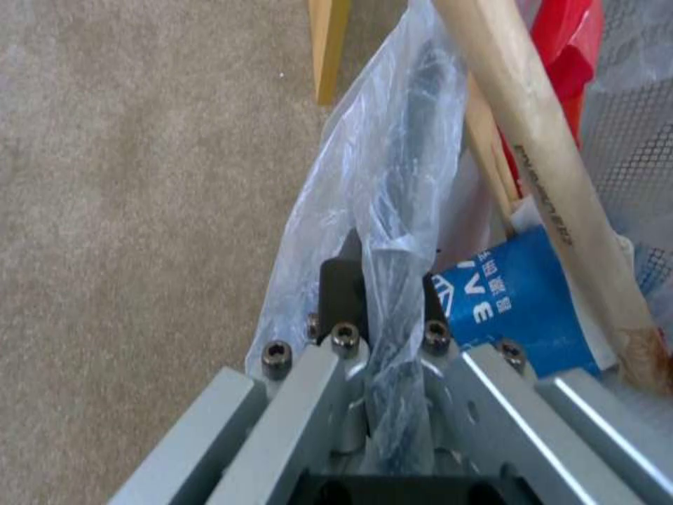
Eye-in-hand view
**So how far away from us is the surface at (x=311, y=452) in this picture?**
7 cm.

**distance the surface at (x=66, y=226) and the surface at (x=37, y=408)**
17 cm.

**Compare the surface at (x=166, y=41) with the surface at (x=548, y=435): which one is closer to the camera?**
The surface at (x=548, y=435).

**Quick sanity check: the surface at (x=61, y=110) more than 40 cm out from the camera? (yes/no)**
Yes.

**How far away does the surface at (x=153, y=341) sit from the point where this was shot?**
40 cm.

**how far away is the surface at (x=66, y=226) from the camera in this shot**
43 cm.

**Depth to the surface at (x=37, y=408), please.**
36 cm.

